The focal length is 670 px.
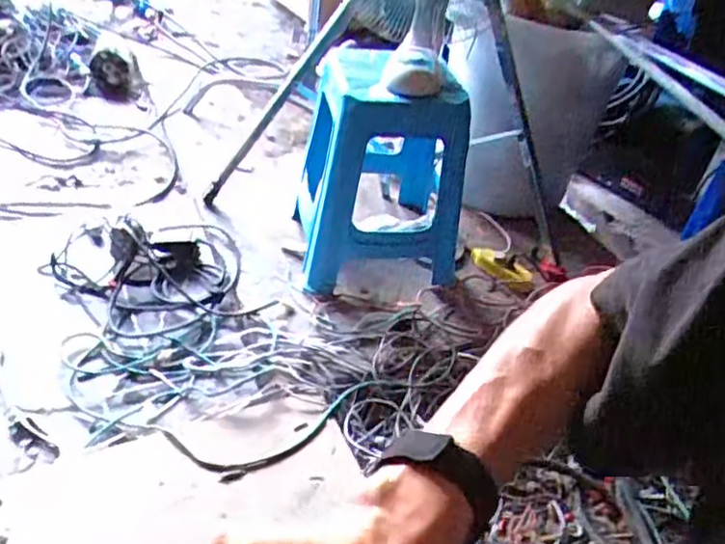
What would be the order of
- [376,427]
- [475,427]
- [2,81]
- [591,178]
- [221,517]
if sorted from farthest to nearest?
[2,81] → [591,178] → [376,427] → [221,517] → [475,427]

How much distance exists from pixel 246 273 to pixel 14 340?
50.8 centimetres

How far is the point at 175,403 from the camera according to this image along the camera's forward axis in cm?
130.7

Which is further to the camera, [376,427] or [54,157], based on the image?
[54,157]

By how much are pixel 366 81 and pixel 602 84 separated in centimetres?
69.7

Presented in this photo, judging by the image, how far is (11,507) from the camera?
3.642 ft

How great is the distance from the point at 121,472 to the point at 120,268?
0.59 meters

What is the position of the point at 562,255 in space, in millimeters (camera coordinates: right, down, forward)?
(644, -54, 2159)

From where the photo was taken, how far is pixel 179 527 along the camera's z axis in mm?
1084

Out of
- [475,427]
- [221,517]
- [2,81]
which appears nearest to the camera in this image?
[475,427]

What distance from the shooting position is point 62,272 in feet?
5.24

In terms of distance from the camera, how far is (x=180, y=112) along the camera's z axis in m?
2.34

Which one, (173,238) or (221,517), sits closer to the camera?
(221,517)

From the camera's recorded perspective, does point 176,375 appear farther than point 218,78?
No

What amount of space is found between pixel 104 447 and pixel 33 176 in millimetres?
1154

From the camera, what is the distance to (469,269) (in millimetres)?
1694

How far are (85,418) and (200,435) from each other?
235mm

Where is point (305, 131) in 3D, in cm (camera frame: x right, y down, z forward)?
(-18.6, -45.4, 217.3)

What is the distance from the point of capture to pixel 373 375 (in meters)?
1.41

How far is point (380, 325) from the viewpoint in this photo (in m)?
1.50

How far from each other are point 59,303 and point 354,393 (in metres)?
0.71

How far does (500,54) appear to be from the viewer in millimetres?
1494

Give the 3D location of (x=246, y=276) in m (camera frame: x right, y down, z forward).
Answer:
(-0.275, 0.010, 1.587)
